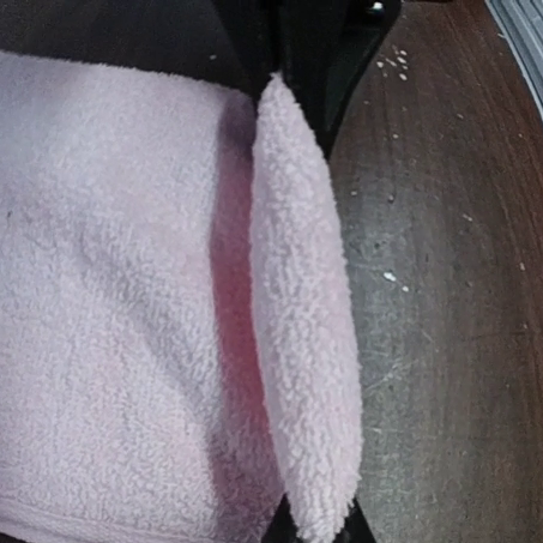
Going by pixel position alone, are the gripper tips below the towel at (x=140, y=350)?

yes

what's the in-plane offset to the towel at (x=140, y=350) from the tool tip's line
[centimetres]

5 left and 3 up

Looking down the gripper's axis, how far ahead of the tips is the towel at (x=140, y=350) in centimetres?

2

